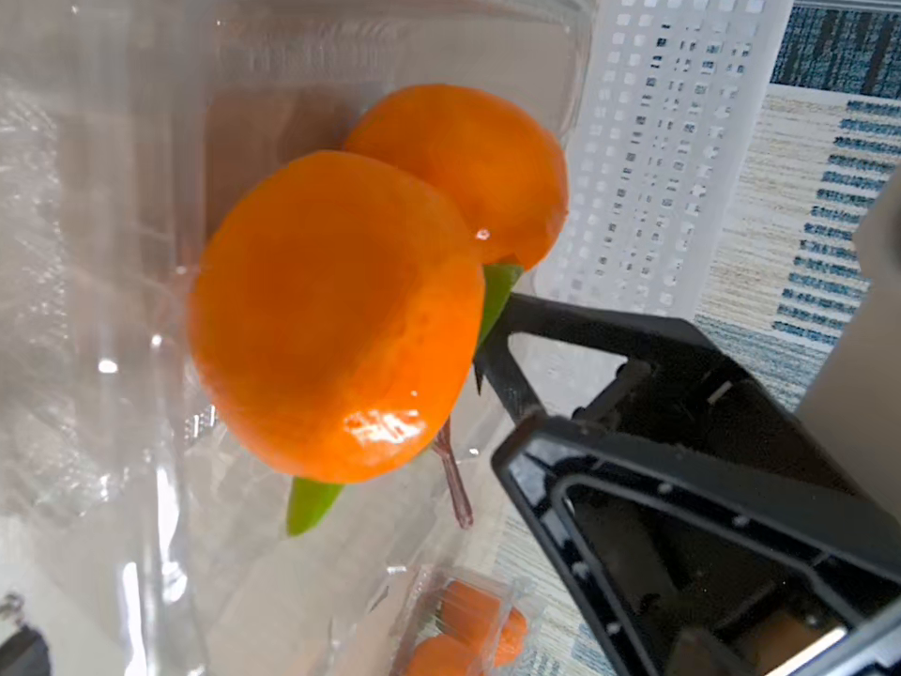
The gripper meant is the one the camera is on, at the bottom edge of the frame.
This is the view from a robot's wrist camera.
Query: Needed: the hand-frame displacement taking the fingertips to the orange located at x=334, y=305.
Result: 6 millimetres to the left, 37 millimetres up and 37 millimetres forward in the hand's frame.
